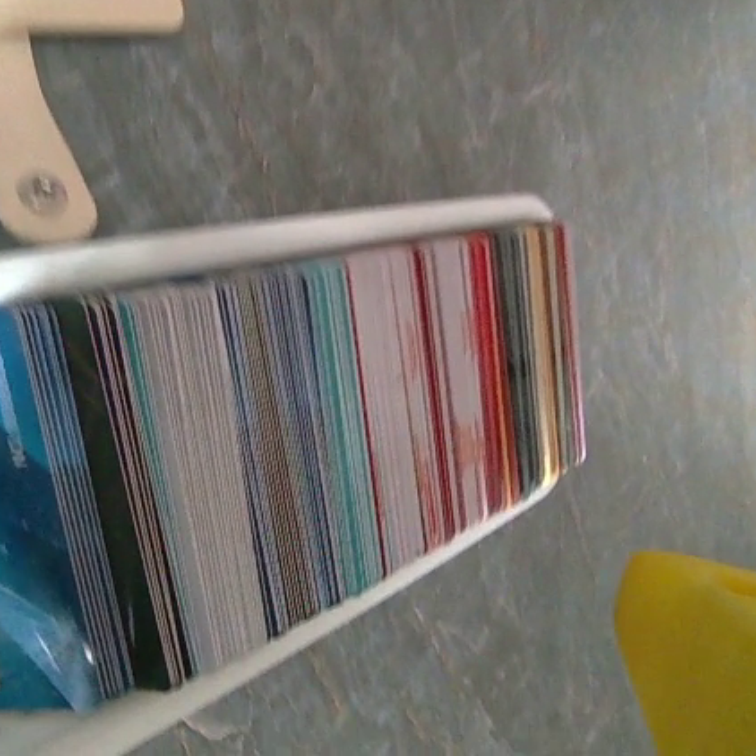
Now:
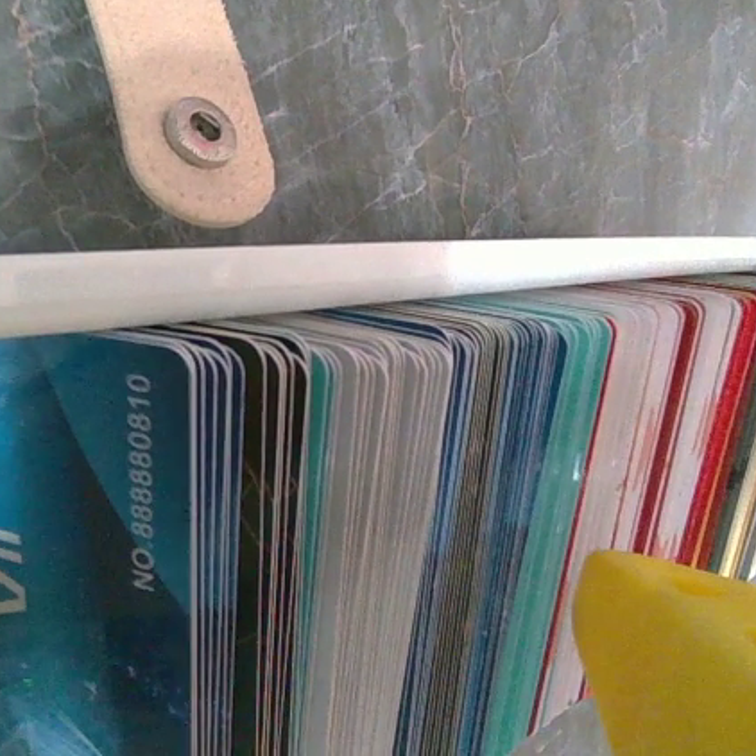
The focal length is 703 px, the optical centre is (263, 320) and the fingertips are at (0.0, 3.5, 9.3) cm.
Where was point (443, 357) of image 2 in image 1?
[208, 293]
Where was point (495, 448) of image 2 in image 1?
[272, 353]
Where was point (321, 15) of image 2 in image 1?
[130, 112]
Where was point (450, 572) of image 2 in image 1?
[263, 441]
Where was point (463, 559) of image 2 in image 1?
[271, 432]
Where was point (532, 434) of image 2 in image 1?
[301, 342]
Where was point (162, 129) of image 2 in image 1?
[18, 195]
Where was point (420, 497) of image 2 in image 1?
[218, 386]
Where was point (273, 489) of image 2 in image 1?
[110, 383]
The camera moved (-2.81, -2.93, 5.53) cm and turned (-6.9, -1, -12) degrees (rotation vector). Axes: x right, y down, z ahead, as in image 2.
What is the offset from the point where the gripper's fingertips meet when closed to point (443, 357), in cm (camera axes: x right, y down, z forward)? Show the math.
Same point in image 1: (208, 293)
Lens distortion: small
Without the rotation = (208, 293) rotated by (6.9, 1, 12) degrees = (235, 198)
Shift in x = 235 − 443 = -208 px
Pixels from centre = 235 − 263 = -28 px
Depth = (focal length × move right − pixels from centre × move ahead) / shift = (703 × (-2.81) − (-28) × 5.53) / (-208) = (-1975.43 − (-154.84)) / (-208) = -1820.59 / (-208) = 8.8 cm
Right of the camera = (x − centre x) × depth / focal length = (443 − 263) × 8.8 / 703 = 2.3 cm
Down from the camera = (y − centre y) × depth / focal length = (357 − 320) × 8.8 / 703 = 0.5 cm
Offset = (right, down, depth) − fingertips = (2.3, 0.5, 8.8) − (0.0, 3.5, 9.3) = (2.3, -3.0, -0.5) cm
Would closing now pinch that exact spot? no
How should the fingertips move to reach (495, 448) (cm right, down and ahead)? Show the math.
Same point in image 1: (272, 353)
Lens distortion: small
Without the rotation = (272, 353) rotated by (6.9, 1, 12) degrees = (286, 271)
Shift in x = 286 − 495 = -209 px
Pixels from centre = 286 − 263 = 23 px
Depth = (focal length × move right − pixels from centre × move ahead) / shift = (703 × (-2.81) − 23 × 5.53) / (-209) = (-1975.43 − 127.19) / (-209) = -2102.62 / (-209) = 10.1 cm
Right of the camera = (x − centre x) × depth / focal length = (495 − 263) × 10.1 / 703 = 3.3 cm
Down from the camera = (y − centre y) × depth / focal length = (448 − 320) × 10.1 / 703 = 1.8 cm
Offset = (right, down, depth) − fingertips = (3.3, 1.8, 10.1) − (0.0, 3.5, 9.3) = (3.3, -1.7, 0.8) cm
Would closing now pinch that exact spot? maybe
